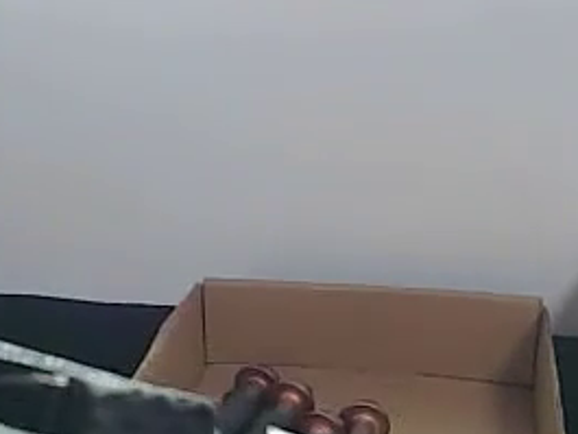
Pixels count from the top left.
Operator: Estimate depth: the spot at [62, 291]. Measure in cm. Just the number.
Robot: 52.7
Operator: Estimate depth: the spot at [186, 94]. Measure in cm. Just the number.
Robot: 47.5
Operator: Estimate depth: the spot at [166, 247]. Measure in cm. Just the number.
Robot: 50.5
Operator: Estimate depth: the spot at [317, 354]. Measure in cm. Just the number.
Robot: 44.8
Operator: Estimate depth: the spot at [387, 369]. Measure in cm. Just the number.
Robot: 44.4
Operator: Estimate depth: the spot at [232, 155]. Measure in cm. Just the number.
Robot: 48.2
